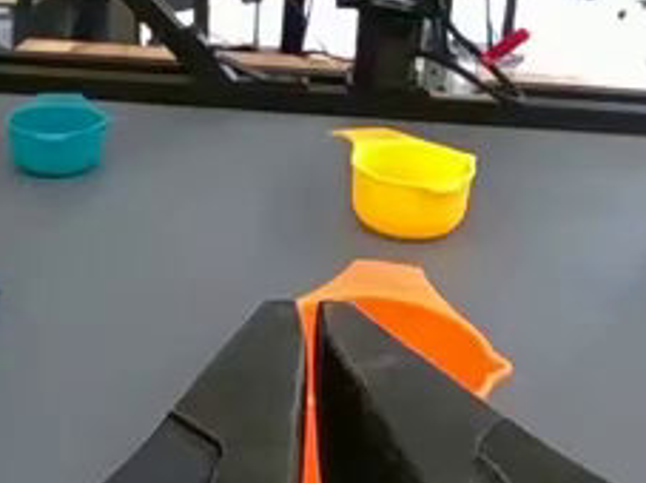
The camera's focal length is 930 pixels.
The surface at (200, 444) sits 2.8 in from the camera.
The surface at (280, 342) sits 3.7 in from the camera.
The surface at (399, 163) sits 23.4 in from the camera.
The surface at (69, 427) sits 14.5 in from the camera.
